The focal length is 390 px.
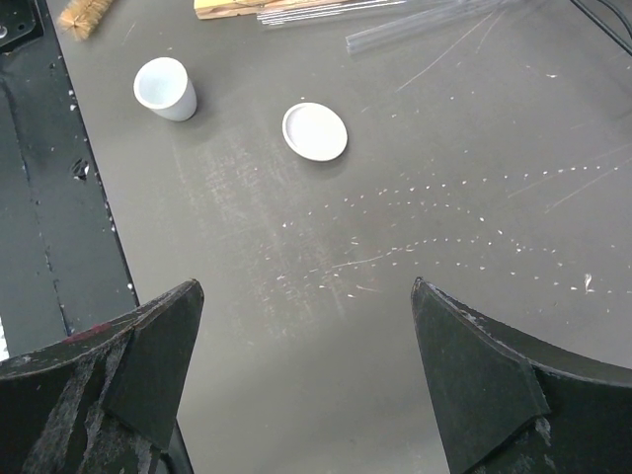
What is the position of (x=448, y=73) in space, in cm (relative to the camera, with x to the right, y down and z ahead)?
(10.8, -13.6, 31.3)

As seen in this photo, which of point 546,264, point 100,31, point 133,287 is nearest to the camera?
point 546,264

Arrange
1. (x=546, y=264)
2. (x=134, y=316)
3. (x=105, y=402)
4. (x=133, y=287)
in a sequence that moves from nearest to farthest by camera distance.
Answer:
(x=105, y=402) → (x=134, y=316) → (x=546, y=264) → (x=133, y=287)

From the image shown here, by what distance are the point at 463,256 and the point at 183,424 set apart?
24.1cm

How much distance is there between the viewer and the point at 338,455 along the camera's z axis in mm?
266

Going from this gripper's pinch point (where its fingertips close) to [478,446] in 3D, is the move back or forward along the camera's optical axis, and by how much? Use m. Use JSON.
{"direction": "back", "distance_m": 0.057}

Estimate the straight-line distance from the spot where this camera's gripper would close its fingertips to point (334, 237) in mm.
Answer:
153

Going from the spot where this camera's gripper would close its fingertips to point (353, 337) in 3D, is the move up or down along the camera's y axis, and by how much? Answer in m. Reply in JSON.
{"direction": "down", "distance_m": 0.050}

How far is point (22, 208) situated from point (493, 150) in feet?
1.318

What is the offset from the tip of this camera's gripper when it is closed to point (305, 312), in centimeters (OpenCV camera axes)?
(-0.4, 3.4, 14.1)

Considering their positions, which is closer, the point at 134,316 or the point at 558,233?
the point at 134,316

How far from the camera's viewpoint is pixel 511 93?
0.991ft

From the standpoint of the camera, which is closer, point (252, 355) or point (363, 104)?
point (252, 355)

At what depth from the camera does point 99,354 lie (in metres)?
0.082

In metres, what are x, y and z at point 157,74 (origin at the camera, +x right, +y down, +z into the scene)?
(-0.130, -0.136, 0.315)

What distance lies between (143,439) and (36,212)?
322 millimetres

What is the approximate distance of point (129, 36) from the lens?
0.370m

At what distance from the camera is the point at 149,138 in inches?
13.47

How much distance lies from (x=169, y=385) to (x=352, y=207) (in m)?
0.211

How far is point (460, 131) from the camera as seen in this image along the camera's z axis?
302 millimetres

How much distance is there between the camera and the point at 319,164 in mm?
313

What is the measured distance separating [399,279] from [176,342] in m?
0.194

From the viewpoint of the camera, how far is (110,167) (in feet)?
1.121

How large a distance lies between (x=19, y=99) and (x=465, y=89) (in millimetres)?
410

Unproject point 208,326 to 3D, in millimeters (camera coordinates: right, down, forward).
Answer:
(-83, 66, 298)

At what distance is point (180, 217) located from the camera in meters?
0.321

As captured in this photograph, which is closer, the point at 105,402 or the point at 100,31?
the point at 105,402
